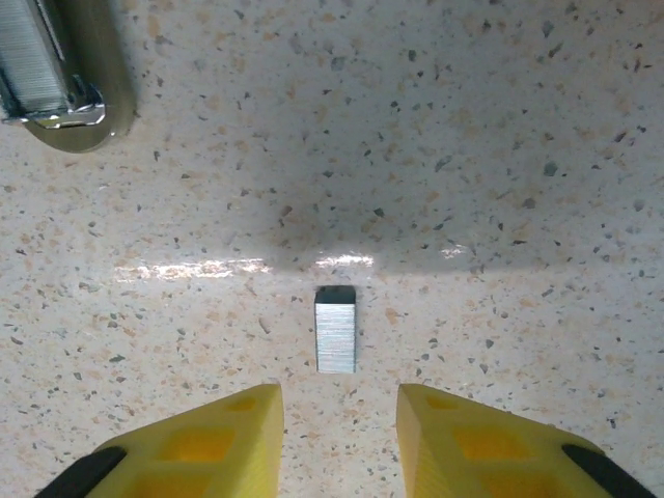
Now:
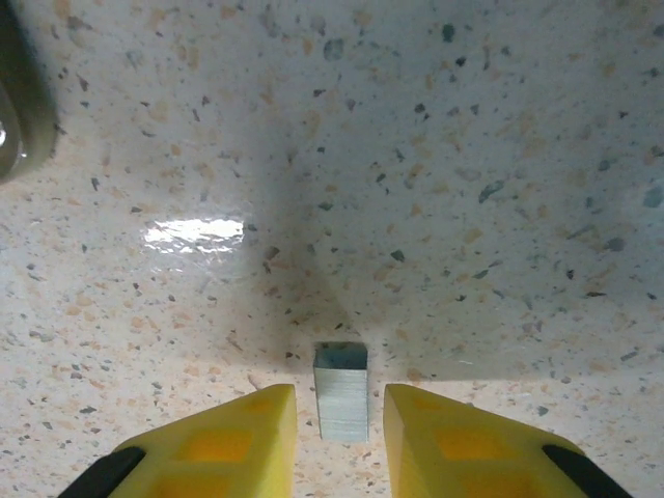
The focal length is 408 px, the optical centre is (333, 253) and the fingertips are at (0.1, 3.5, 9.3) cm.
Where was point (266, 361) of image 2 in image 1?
[275, 305]
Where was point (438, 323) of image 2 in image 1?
[408, 267]
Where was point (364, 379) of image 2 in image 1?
[353, 319]
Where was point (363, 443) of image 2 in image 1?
[350, 379]
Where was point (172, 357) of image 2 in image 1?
[198, 304]
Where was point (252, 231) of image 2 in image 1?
[272, 193]
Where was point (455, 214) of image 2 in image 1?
[419, 180]
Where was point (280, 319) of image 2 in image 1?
[289, 266]
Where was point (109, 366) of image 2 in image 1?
[143, 314]
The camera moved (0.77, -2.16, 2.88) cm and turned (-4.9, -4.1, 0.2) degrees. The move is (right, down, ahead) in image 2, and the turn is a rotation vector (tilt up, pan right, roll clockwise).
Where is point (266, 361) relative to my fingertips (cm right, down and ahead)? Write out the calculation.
In image 1: (275, 305)
Lens distortion: small
With the camera's turn undone = (275, 305) rotated by (4.9, 4.1, -0.2) degrees = (305, 270)
Shift in y = 270 − 361 = -91 px
Pixels from centre = 270 − 253 = 17 px
Depth = (focal length × move down − pixels from centre × move ahead) / shift = (408 × (-2.16) − 17 × 2.88) / (-91) = (-881.28 − 48.96) / (-91) = -930.24 / (-91) = 10.2 cm
Right of the camera = (x − centre x) × depth / focal length = (266 − 333) × 10.2 / 408 = -1.7 cm
Down from the camera = (y − centre y) × depth / focal length = (361 − 253) × 10.2 / 408 = 2.7 cm
From the fingertips = (right, down, depth) − fingertips = (-1.7, 2.7, 10.2) − (0.1, 3.5, 9.3) = (-1.8, -0.8, 0.9) cm
If I closed now, would that point be between the fingertips? maybe
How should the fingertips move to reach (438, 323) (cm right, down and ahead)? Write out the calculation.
In image 1: (408, 267)
Lens distortion: small
With the camera's turn undone = (408, 267) rotated by (4.9, 4.1, -0.2) degrees = (439, 232)
Shift in y = 232 − 323 = -91 px
Pixels from centre = 232 − 253 = -21 px
Depth = (focal length × move down − pixels from centre × move ahead) / shift = (408 × (-2.16) − (-21) × 2.88) / (-91) = (-881.28 − (-60.48)) / (-91) = -820.8 / (-91) = 9.0 cm
Right of the camera = (x − centre x) × depth / focal length = (438 − 333) × 9.0 / 408 = 2.3 cm
Down from the camera = (y − centre y) × depth / focal length = (323 − 253) × 9.0 / 408 = 1.5 cm
From the fingertips = (right, down, depth) − fingertips = (2.3, 1.5, 9.0) − (0.1, 3.5, 9.3) = (2.2, -2.0, -0.3) cm
If I closed now, would that point be between the fingertips? no
